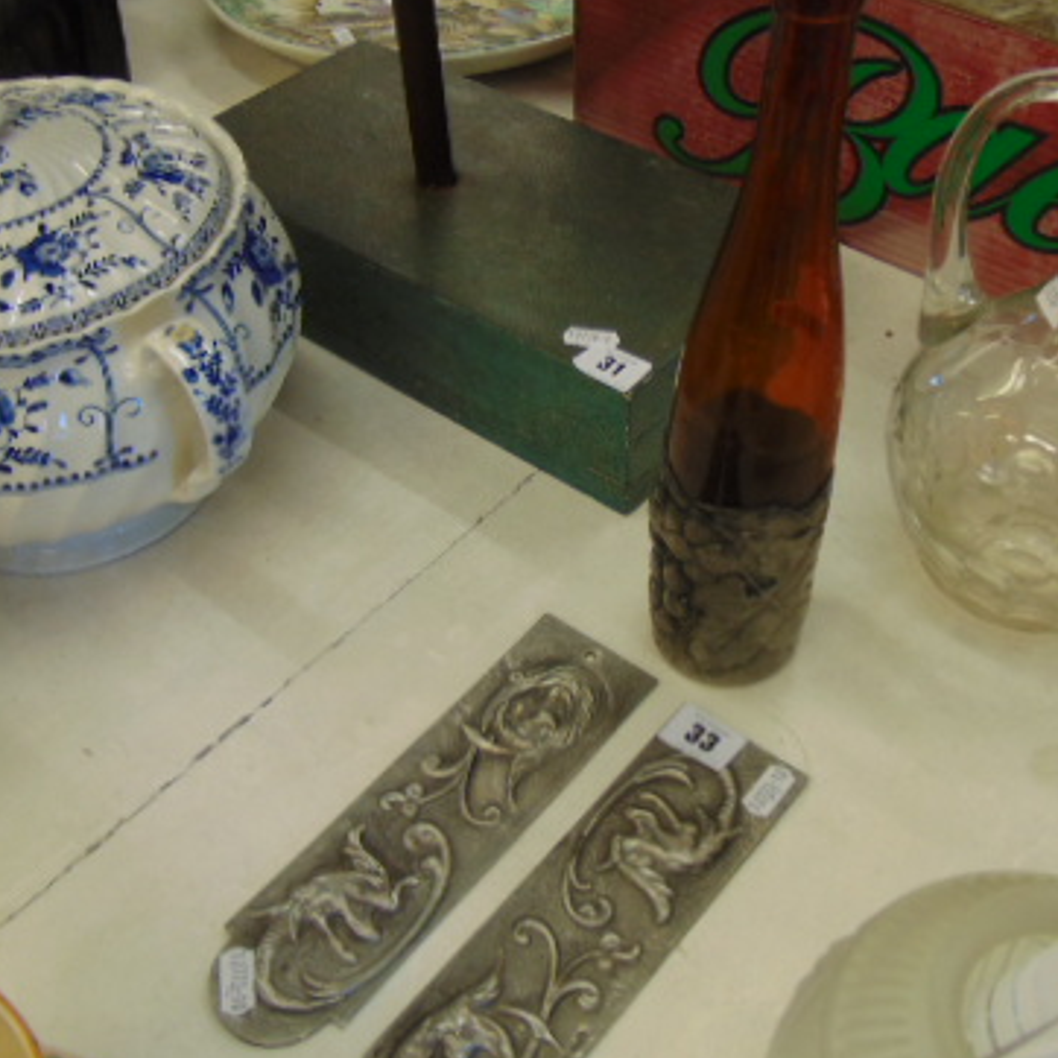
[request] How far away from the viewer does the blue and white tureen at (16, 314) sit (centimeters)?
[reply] Roughly 69.1 cm from the viewpoint.
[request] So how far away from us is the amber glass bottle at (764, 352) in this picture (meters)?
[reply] Close to 0.669 m.
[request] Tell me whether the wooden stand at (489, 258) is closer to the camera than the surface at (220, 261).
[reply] No
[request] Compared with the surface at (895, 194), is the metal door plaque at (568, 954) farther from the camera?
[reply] No
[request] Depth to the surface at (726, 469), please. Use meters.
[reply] The depth is 0.690 m.
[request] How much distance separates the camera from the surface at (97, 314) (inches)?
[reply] 27.5 in, roughly.
